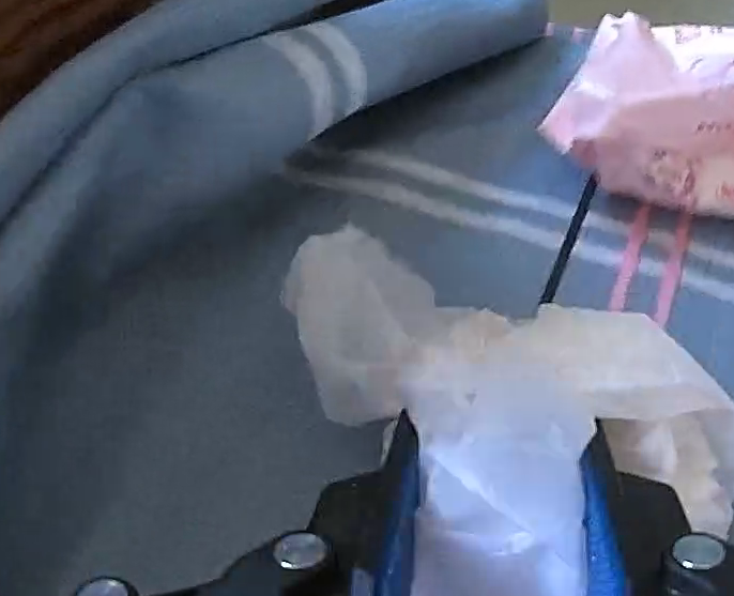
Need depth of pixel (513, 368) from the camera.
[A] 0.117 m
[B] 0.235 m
A
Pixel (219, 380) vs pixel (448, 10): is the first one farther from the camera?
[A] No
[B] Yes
A
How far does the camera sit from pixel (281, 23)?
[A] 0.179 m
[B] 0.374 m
A
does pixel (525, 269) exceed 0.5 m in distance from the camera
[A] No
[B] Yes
A
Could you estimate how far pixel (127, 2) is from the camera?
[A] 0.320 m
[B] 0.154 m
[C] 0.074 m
B
